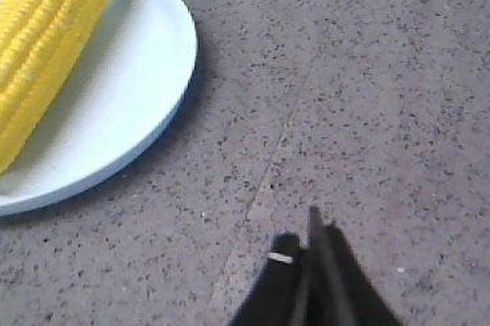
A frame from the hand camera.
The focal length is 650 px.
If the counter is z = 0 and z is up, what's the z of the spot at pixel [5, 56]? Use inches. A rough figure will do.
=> 2 in.
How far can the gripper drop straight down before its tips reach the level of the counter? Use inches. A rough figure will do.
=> 6 in.
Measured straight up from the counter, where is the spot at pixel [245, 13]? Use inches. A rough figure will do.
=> 0 in.
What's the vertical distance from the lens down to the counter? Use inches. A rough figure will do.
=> 10 in.
